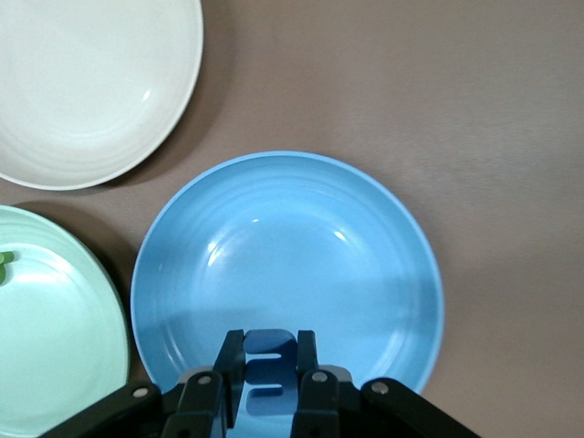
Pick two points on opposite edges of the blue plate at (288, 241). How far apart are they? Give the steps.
Real span: about 19.2 cm
Edge pixels: (135, 271), (438, 271)
Span in pixels = 438 - 135 = 303 px
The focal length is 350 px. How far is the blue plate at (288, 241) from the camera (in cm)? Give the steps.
Distance from the camera = focal length * real span / span in pixels = 350 * 19.2 / 303 = 22.2 cm
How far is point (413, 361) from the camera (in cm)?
22.3
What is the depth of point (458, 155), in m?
0.235
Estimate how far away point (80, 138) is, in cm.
25.8
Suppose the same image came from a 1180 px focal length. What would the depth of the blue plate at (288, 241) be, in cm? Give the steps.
Distance from the camera = focal length * real span / span in pixels = 1180 * 19.2 / 303 = 74.8 cm
